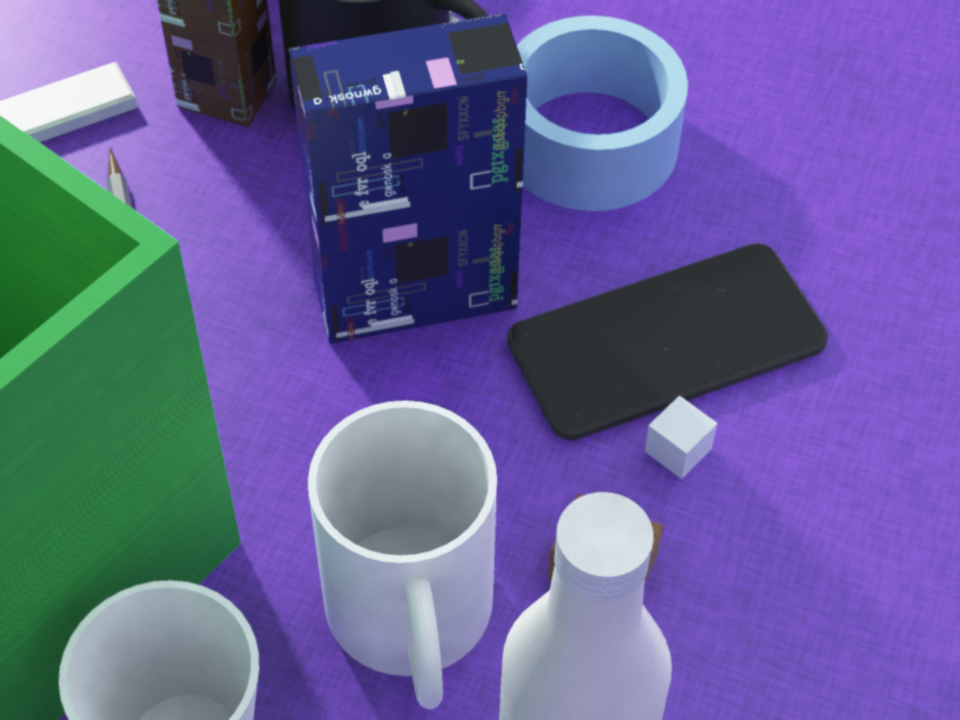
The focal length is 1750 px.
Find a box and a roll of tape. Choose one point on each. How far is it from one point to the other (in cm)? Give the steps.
Box: pixel (413, 174), depth ≈ 77.9 cm
Roll of tape: pixel (615, 73), depth ≈ 95.3 cm
Offset in the image plane ≈ 12.7 cm
Depth offset = 95.3 - 77.9 = 17.4 cm
Distance = sqrt(offset in the image plane^2 + depth offset^2) = sqrt(12.7^2 + 17.4^2) = 21.5 cm
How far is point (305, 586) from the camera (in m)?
0.790
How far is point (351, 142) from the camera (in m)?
0.753
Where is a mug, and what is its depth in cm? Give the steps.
Location: (403, 508)
Edge pixels: (317, 551), (493, 557)
Size in the image = sqrt((493 - 317)^2 + (557 - 551)^2) = 176 px
Physical size ≈ 7.3 cm
Distance from the camera = focal length * physical size / size in the image = 1750 * 7.3 / 176 = 72.6 cm
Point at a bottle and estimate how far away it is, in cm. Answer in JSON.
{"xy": [590, 625], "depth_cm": 56.2}
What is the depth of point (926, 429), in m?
0.843
